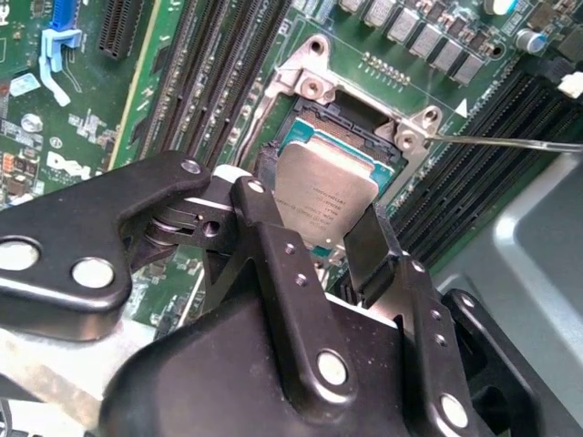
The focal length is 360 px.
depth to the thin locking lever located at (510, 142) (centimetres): 11.5
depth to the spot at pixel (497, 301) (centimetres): 16.3
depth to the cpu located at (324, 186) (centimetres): 14.6
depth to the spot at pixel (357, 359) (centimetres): 7.5
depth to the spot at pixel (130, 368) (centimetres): 5.3
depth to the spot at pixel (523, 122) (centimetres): 15.1
